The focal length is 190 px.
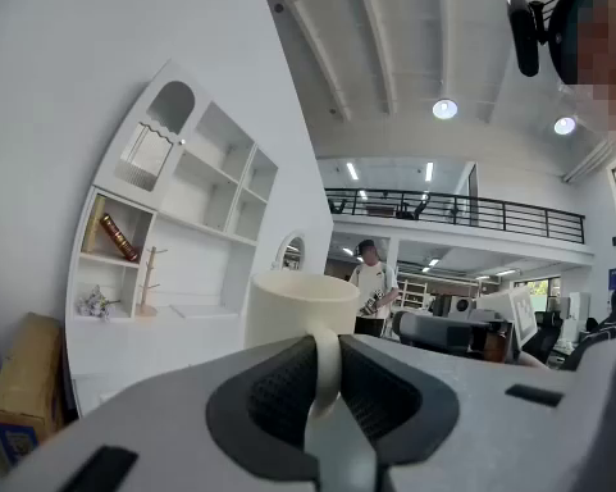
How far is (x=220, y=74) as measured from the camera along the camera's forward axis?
98.9 cm

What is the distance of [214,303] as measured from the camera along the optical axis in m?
1.329

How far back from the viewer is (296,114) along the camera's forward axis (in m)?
1.830

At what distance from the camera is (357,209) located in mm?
5039

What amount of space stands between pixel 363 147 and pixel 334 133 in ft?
3.304

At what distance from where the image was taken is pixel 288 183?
76.54 inches

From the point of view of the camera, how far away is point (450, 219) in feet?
13.535

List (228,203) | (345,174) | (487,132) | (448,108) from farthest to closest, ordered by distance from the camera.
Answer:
1. (345,174)
2. (487,132)
3. (448,108)
4. (228,203)

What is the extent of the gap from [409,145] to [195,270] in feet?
18.476

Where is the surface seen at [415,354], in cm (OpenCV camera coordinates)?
(4.7, 4.8, 7.1)

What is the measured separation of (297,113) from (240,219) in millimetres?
1361

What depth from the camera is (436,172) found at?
17.337ft

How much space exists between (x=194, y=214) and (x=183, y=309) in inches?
22.76

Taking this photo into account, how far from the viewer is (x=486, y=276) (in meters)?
4.890

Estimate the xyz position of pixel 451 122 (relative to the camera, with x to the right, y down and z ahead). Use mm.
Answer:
(3929, -3467, 3994)

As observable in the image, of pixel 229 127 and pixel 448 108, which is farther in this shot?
pixel 448 108

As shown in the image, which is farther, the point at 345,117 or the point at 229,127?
the point at 345,117

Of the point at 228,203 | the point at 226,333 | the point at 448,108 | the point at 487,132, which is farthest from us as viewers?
the point at 487,132

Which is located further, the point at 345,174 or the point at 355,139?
the point at 345,174

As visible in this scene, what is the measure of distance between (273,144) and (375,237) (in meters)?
3.706

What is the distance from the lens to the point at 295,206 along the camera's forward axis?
2.113m

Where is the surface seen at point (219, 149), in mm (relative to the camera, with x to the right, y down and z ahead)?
(-600, -646, 1169)

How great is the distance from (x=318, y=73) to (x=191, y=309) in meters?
5.513
